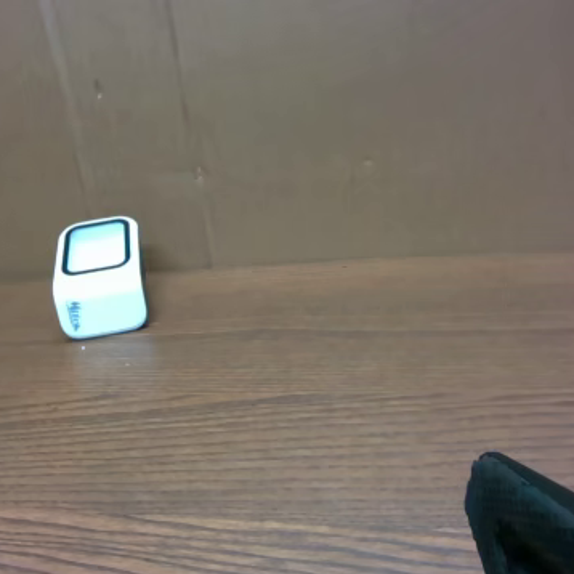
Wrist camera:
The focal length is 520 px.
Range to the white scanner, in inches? 19.9
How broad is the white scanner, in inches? 3.5
